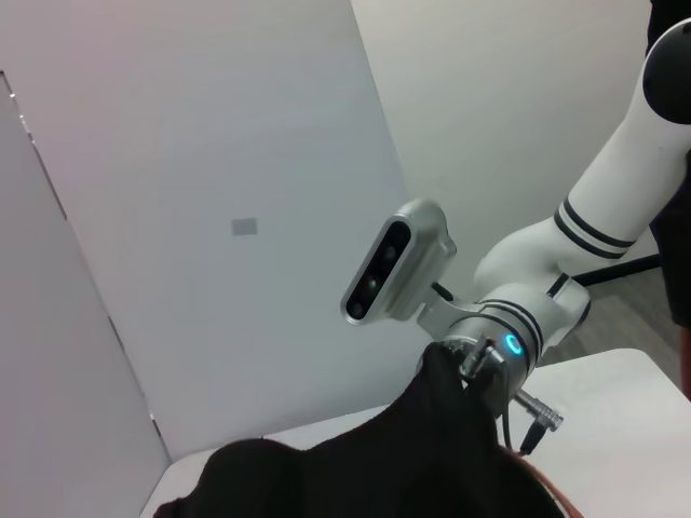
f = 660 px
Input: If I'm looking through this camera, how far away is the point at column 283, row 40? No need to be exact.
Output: 75 centimetres
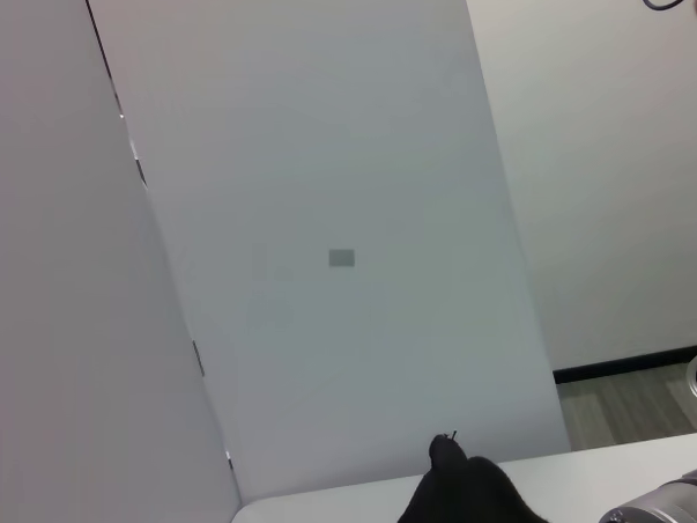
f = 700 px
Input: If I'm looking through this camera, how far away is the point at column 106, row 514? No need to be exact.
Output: 61 centimetres
